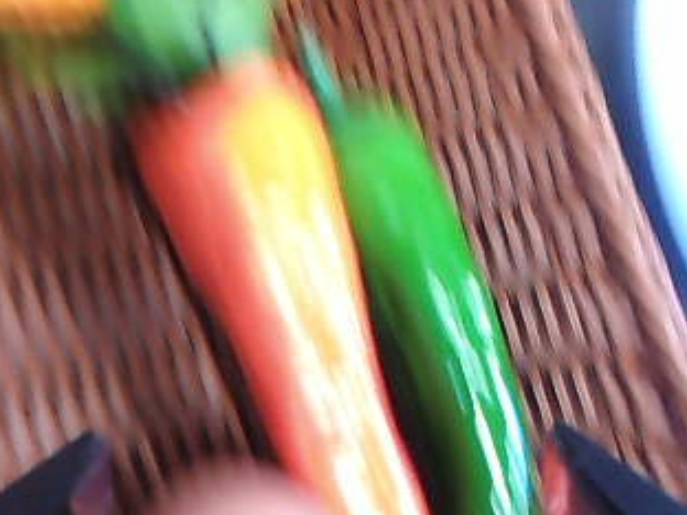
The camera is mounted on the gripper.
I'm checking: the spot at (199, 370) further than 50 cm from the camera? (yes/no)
no
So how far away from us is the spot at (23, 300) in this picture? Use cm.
approximately 21.3 cm
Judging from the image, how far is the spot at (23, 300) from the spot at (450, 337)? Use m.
approximately 0.096 m
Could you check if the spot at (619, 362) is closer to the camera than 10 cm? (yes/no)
no
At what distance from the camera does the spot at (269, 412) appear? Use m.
approximately 0.214 m
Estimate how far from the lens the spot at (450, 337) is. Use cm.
approximately 23.3 cm
